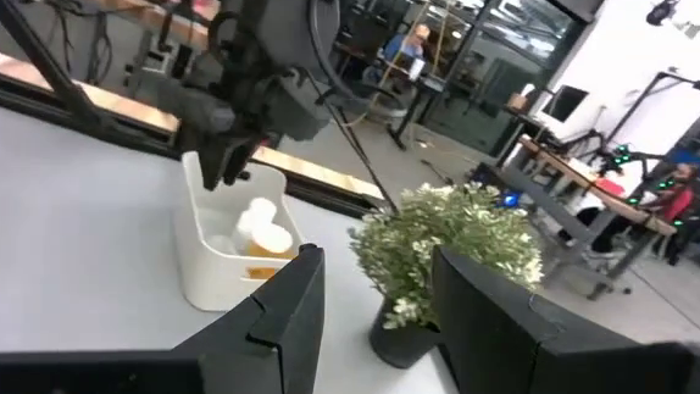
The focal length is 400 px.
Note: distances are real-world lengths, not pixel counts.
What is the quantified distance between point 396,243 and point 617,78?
16.151 ft

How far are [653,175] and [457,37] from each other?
252.2 cm

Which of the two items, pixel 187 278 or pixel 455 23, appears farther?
pixel 455 23

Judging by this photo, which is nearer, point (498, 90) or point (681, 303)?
point (681, 303)

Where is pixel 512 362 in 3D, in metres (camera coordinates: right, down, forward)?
(0.027, 0.028, 0.065)

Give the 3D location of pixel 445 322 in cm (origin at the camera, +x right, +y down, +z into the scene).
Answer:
(2.3, 3.0, 9.4)

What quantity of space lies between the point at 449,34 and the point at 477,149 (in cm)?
145.6

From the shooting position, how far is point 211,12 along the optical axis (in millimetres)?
1527

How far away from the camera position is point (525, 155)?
12.005 feet

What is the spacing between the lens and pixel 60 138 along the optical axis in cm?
51.8

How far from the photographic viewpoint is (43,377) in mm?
34

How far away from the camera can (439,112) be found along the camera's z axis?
194.35 inches

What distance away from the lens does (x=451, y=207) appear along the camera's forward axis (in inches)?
14.87

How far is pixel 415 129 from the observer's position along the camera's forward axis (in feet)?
16.29

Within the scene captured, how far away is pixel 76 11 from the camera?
1.37 metres

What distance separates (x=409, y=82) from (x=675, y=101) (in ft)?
7.79

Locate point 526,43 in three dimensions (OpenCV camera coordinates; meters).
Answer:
(2.114, -1.840, 4.717)

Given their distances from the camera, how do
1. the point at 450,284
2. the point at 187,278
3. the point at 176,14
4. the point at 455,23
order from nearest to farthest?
the point at 450,284
the point at 187,278
the point at 176,14
the point at 455,23

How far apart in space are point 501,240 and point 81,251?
0.40 metres

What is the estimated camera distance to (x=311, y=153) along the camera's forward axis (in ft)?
10.59

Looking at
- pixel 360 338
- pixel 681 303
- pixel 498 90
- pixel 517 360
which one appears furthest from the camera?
pixel 498 90

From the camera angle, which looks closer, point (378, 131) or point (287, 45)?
point (287, 45)

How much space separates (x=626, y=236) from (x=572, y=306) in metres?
0.72
